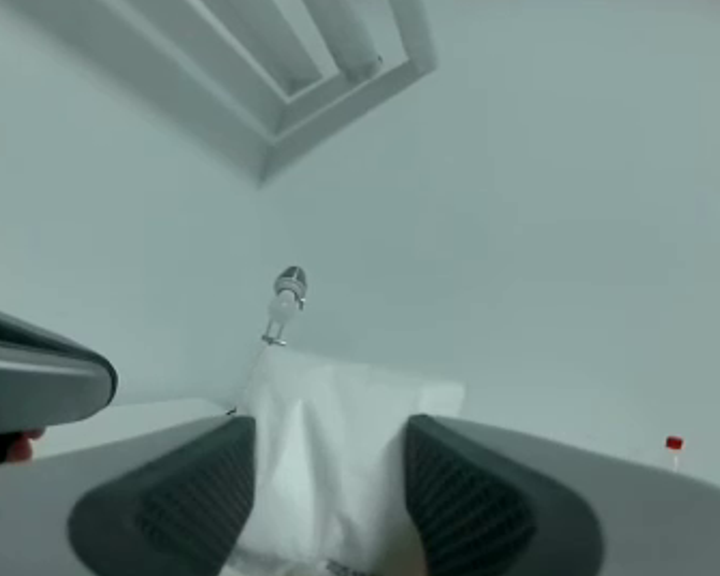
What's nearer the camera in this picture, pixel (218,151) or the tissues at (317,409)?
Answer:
tissues at (317,409)
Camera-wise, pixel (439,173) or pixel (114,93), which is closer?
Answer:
pixel (114,93)
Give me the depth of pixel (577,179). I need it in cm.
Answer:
68.1
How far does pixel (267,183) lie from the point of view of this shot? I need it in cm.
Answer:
98.9
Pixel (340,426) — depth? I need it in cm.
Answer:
11.5
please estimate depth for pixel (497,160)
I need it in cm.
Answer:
75.5
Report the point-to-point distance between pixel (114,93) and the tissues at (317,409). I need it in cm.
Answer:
81.5
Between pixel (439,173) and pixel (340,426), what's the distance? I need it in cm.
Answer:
80.0
